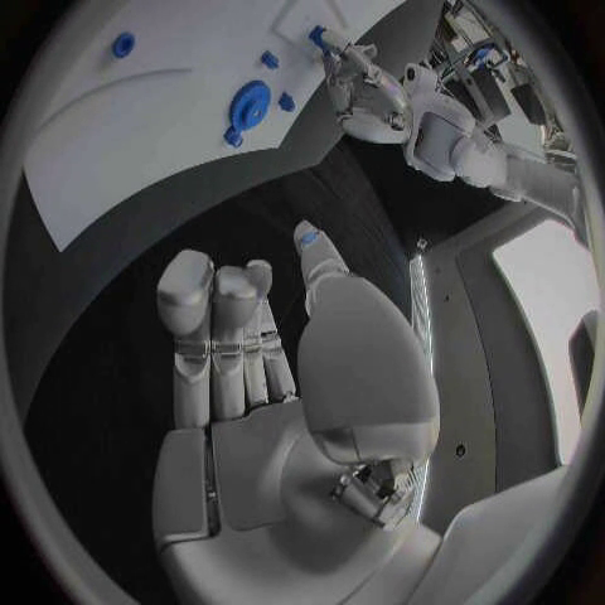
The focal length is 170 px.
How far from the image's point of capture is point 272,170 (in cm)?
41.1

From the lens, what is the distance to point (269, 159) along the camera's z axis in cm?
34.2

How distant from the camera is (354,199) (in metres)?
1.61

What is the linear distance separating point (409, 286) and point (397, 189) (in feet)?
3.98

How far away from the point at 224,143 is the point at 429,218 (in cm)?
298.2

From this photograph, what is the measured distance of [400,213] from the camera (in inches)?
91.45

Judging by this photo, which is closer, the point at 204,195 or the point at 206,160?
the point at 206,160

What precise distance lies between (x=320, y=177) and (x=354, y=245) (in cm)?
54.8

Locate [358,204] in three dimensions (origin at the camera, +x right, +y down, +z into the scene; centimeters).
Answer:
(65.4, -83.1, 164.6)

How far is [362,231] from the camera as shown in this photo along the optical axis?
1538 millimetres

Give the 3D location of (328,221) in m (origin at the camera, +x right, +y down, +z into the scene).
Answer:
(0.227, -0.474, 1.188)

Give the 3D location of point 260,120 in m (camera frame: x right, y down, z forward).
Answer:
(-0.049, -0.193, 0.174)

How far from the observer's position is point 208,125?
143 millimetres

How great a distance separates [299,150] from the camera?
422 millimetres

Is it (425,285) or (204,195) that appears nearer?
(204,195)

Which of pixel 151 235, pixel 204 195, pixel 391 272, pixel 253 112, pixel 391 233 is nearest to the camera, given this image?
pixel 253 112

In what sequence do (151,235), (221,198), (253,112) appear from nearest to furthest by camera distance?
1. (253,112)
2. (151,235)
3. (221,198)

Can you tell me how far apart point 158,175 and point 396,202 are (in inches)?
117.15

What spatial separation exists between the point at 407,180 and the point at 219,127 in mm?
2820

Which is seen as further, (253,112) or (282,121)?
(282,121)

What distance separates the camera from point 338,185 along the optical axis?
1449 mm

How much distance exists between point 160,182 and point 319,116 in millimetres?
368

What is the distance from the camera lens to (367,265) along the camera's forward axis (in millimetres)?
1441
